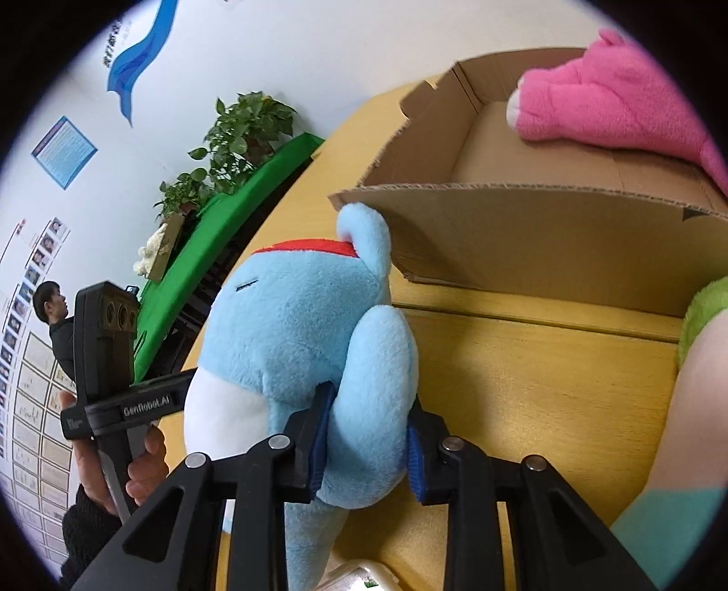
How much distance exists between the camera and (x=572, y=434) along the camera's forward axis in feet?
0.32

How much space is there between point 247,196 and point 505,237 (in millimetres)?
956

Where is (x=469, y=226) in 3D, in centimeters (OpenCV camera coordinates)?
(4.8, -4.1, 12.0)

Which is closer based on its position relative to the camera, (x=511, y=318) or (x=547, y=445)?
(x=547, y=445)

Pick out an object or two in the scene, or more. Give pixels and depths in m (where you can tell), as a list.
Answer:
- person (54, 318)
- pink-and-teal plush (683, 431)
- pink plush (605, 105)
- box (523, 237): 0.108 m

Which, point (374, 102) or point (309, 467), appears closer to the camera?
point (309, 467)

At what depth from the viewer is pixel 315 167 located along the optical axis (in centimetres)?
51.5

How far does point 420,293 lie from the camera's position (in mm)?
195

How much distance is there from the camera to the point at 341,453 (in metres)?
0.09

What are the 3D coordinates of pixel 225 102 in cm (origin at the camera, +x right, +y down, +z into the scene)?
(-64.9, -98.1, 89.2)

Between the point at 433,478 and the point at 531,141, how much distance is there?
0.30 m

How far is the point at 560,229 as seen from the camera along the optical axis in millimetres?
91

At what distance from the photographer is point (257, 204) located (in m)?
0.89

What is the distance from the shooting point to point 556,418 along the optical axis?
0.11 meters

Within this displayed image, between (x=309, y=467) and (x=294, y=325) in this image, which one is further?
(x=294, y=325)

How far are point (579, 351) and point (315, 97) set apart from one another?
1119mm

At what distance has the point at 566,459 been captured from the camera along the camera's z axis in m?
0.09

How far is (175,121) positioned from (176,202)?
0.63 m
